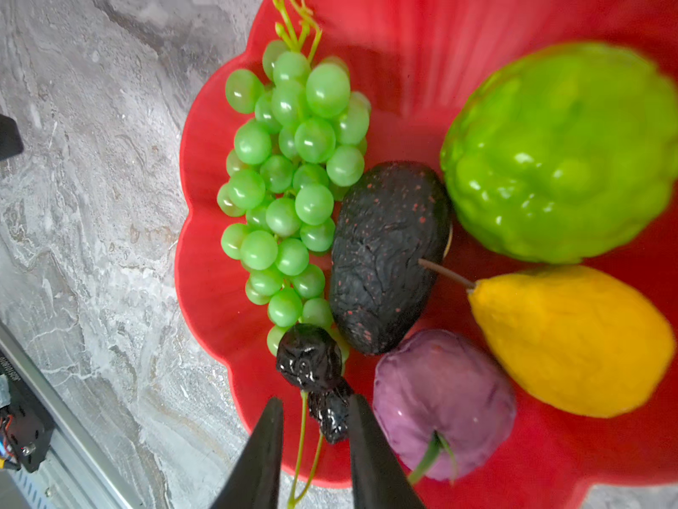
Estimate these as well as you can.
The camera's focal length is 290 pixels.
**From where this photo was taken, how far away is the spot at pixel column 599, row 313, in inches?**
4.0 in

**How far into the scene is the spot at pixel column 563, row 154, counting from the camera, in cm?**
8.6 cm

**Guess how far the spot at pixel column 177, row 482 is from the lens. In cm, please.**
24.0 cm

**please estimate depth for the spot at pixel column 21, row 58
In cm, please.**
28.8 cm

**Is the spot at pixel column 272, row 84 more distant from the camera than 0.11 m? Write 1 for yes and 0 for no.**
1

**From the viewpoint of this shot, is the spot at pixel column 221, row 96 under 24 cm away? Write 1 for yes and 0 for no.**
1

